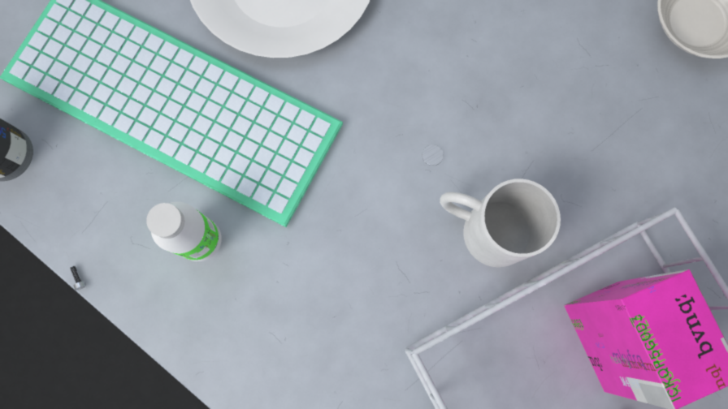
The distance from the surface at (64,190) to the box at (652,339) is 60.0 centimetres.
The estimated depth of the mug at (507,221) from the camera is 70.5 centimetres.
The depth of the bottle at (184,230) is 59.2 centimetres.
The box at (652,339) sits 53.5 centimetres from the camera.
